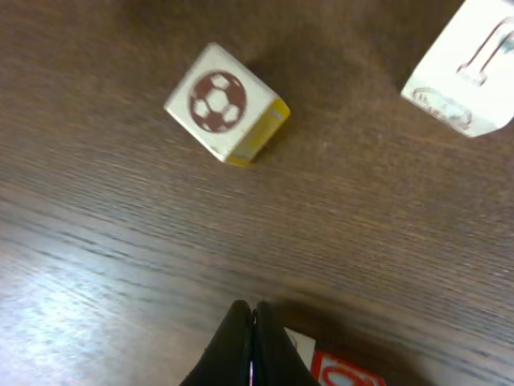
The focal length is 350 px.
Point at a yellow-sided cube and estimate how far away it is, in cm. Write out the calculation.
Pixel: (225, 106)
Endpoints: (199, 139), (253, 74)
Size in the image = sqrt((253 - 199)**2 + (139 - 74)**2) = 85 px
Real size ~ 3.0 cm
Depth = focal length * real size / size in the image = 350 * 3.0 / 85 = 12.4 cm
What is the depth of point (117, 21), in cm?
16.8
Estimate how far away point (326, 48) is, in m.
0.142
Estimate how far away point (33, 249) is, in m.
0.186
